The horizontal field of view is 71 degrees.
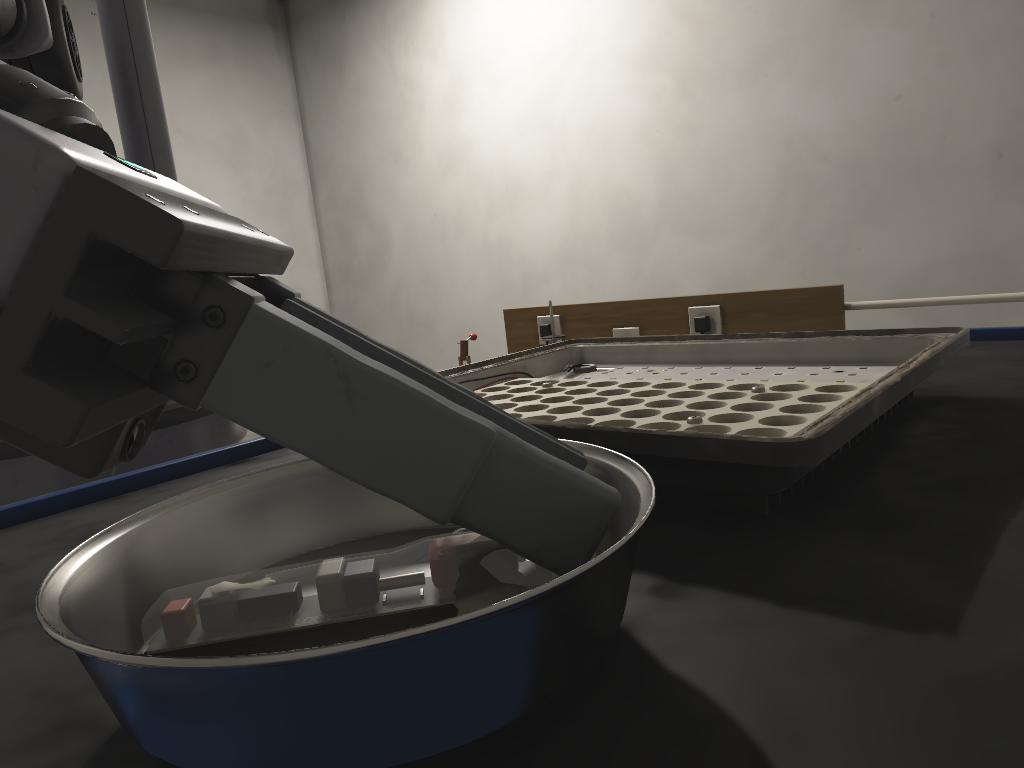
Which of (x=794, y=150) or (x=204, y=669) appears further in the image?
(x=794, y=150)

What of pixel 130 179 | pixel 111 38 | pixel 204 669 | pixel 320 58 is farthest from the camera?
pixel 320 58

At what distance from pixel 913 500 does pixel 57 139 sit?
10.99 inches

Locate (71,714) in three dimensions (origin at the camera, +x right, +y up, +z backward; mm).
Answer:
(-113, -85, -185)

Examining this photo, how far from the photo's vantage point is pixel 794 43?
2.416m

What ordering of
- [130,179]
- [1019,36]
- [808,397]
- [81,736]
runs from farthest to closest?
[1019,36], [808,397], [81,736], [130,179]

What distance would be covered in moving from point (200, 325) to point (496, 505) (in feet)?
0.250

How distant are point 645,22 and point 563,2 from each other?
16.22 inches

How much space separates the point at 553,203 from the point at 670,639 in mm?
3120

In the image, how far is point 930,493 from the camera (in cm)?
26.8

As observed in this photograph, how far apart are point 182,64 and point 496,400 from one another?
4.091 metres

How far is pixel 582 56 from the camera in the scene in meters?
2.949

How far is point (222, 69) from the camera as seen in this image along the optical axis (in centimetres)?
389.5

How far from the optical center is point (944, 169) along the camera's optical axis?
220.6 cm

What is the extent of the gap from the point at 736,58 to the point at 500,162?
1161mm

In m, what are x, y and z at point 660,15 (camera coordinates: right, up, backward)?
(0.555, 1.378, -2.701)

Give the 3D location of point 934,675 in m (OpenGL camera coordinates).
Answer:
(0.094, -0.065, -0.160)

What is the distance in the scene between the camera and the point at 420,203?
3.731 m

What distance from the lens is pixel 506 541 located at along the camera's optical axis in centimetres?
17.2

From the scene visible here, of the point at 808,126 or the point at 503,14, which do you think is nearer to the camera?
the point at 808,126

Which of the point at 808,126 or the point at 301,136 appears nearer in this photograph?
the point at 808,126

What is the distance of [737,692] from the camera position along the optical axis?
0.532ft

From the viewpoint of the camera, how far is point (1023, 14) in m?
2.015
